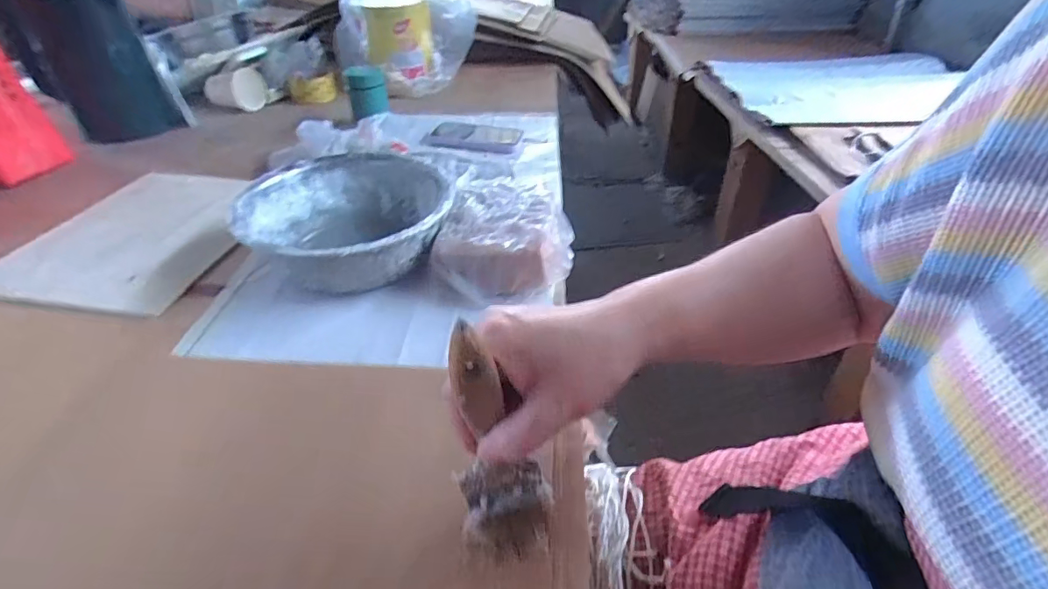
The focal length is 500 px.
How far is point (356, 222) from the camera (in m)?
0.510
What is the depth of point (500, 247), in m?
0.502
